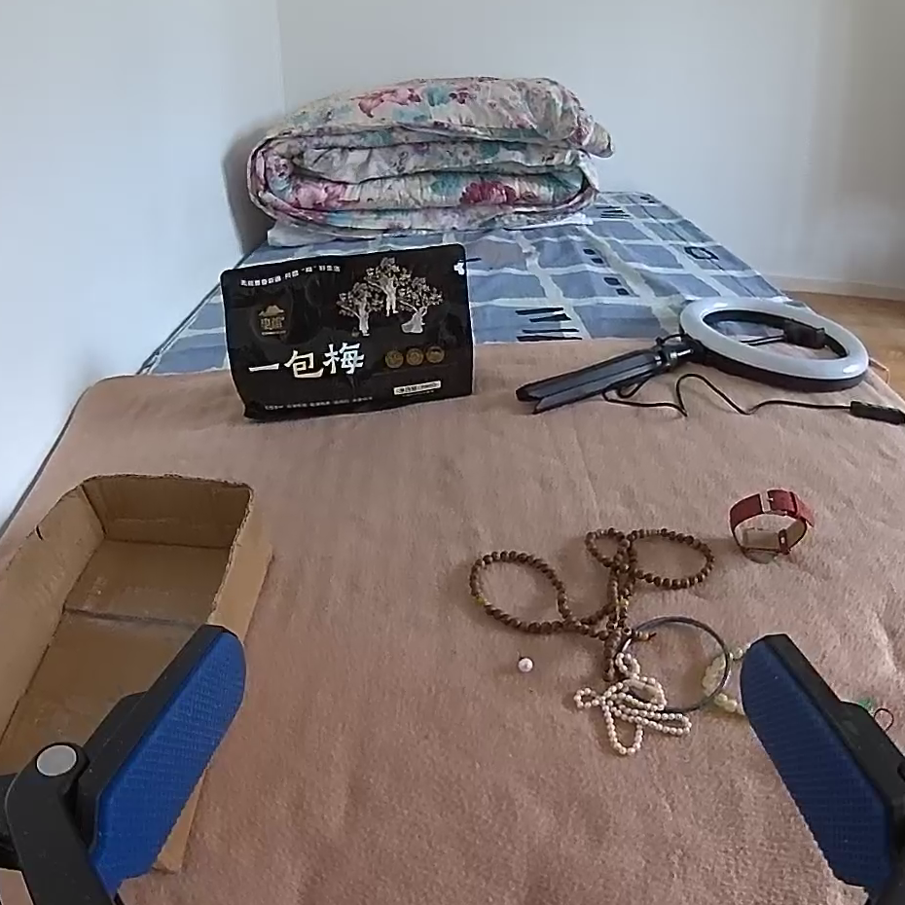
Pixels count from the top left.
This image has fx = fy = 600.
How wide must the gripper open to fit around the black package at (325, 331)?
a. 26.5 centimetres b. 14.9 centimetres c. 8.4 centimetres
b. 14.9 centimetres
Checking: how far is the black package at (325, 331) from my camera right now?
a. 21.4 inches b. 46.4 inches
a. 21.4 inches
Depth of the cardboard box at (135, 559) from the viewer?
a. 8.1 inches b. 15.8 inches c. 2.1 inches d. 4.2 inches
b. 15.8 inches
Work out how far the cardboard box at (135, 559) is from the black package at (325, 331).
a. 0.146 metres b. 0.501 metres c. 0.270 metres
c. 0.270 metres
